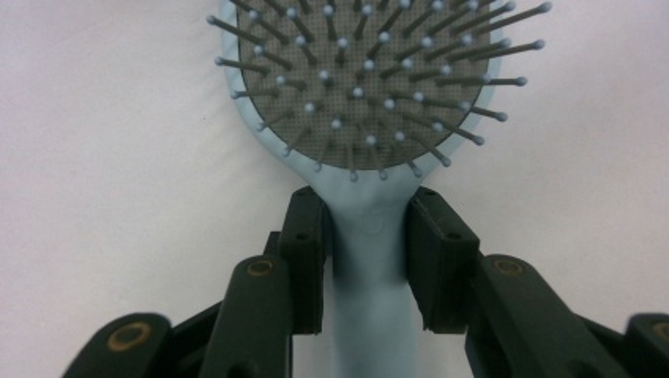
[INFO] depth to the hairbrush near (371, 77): 8.1 centimetres.
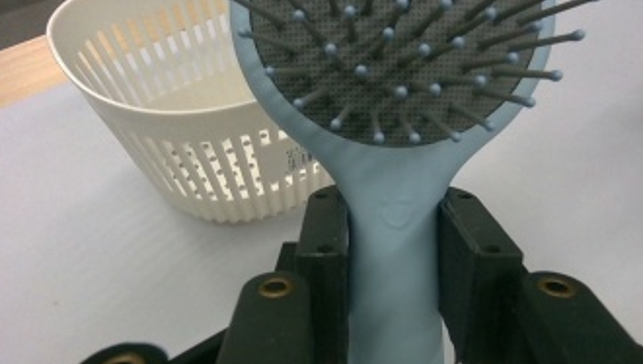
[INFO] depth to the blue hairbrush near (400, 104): 8.5 centimetres.
